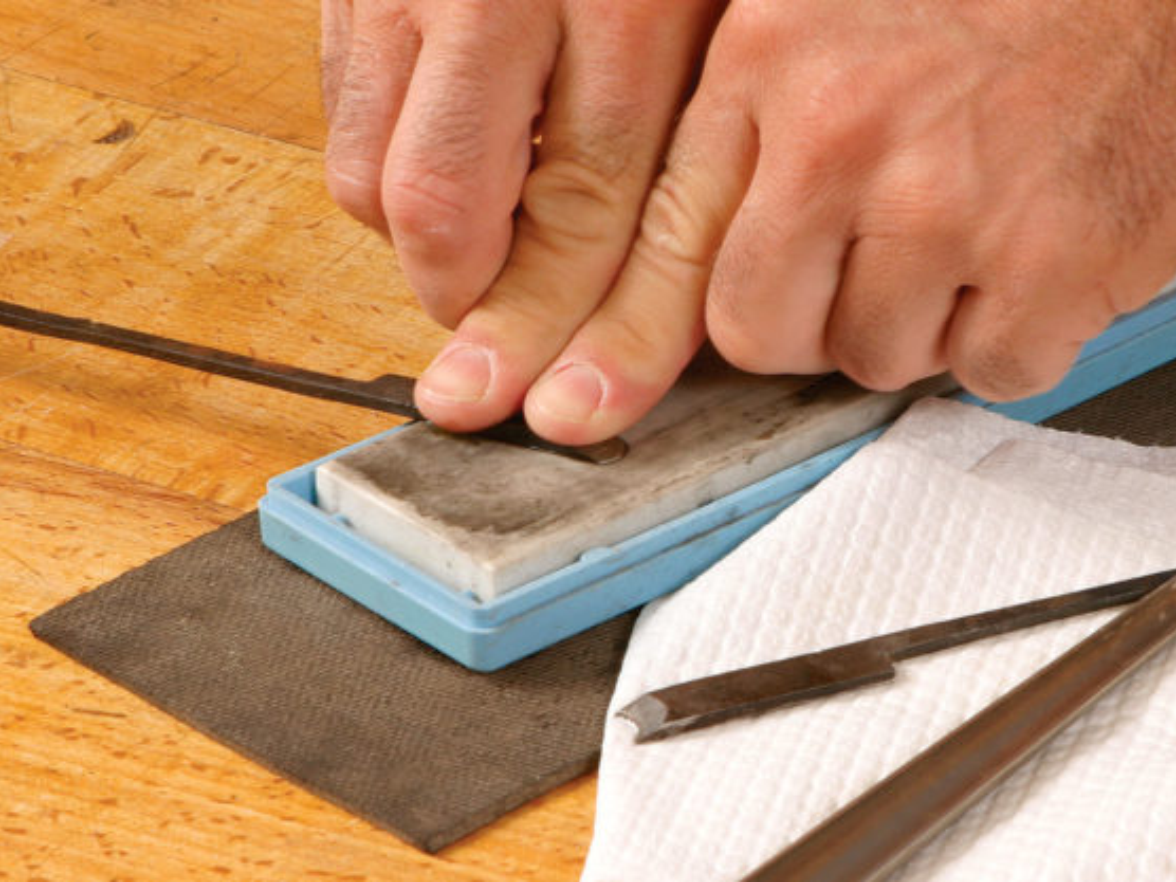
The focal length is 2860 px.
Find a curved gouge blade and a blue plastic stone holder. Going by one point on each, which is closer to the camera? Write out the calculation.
Curved gouge blade: at (758, 688), depth ≈ 46.4 cm
Blue plastic stone holder: at (777, 491), depth ≈ 51.5 cm
Depths: 46.4 < 51.5
Answer: curved gouge blade
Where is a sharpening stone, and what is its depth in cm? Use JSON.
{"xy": [663, 466], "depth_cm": 50.9}
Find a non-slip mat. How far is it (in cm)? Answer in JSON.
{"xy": [550, 707], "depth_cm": 47.4}
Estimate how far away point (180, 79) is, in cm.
66.6
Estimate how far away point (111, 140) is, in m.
0.636
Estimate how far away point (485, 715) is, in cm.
47.0
